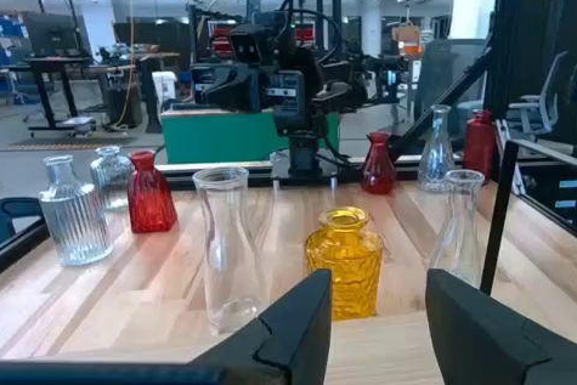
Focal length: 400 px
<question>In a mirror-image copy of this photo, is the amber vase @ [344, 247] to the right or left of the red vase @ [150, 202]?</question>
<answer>left</answer>
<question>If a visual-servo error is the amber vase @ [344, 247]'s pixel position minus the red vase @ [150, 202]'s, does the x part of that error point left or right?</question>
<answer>right</answer>
